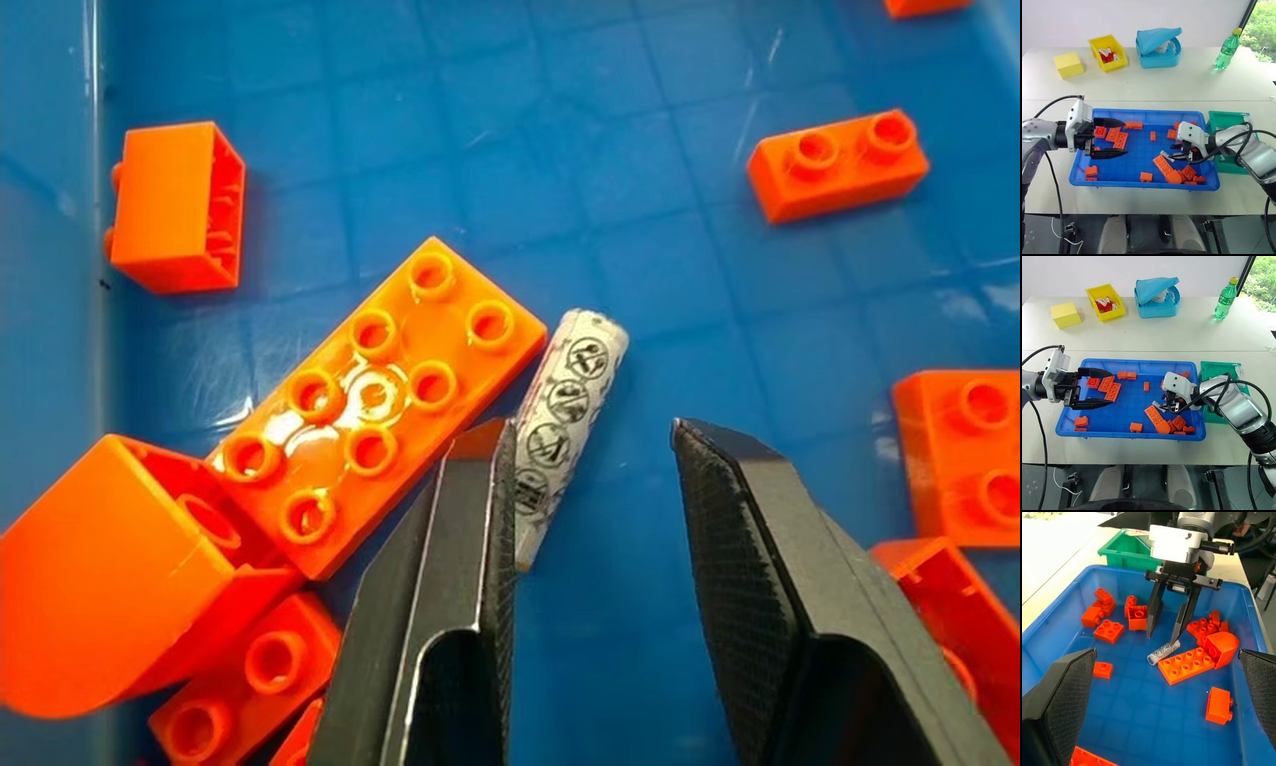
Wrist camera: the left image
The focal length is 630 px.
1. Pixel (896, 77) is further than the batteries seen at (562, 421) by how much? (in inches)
1.4 inches
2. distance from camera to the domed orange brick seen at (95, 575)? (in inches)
3.5 inches
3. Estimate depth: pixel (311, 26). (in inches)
6.4 inches
